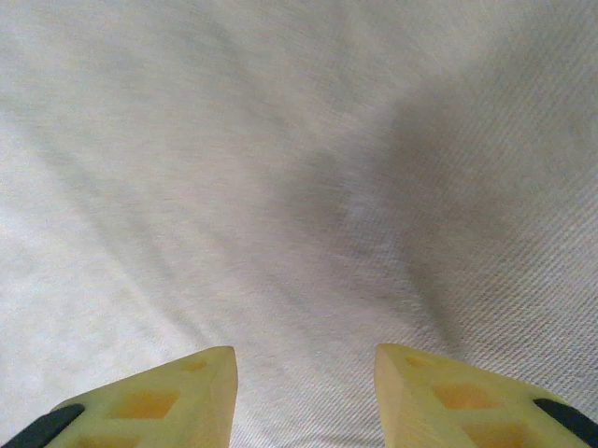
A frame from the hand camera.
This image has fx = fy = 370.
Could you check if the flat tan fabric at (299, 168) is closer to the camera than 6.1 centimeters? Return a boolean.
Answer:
false
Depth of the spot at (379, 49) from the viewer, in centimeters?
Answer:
8.3 centimeters
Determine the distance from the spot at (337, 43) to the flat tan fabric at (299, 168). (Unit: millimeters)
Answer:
33 millimeters
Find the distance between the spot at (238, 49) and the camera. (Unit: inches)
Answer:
3.7 inches
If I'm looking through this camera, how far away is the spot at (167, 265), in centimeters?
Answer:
14.0 centimeters
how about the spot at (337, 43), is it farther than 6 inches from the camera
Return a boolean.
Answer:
false
